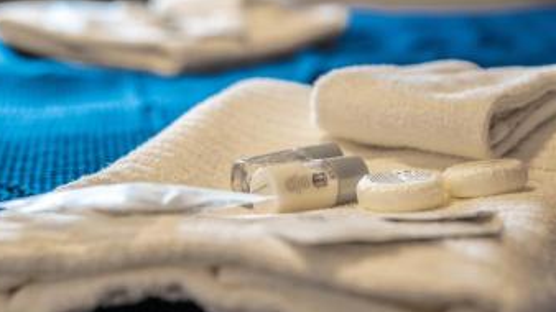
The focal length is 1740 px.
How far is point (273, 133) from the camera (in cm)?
109.9
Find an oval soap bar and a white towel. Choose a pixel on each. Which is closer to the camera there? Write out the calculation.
Oval soap bar: at (402, 191), depth ≈ 94.8 cm
White towel: at (170, 25), depth ≈ 164.2 cm
Compare the depths: 94.8 < 164.2
Answer: oval soap bar
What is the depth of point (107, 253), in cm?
89.2
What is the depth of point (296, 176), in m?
0.96
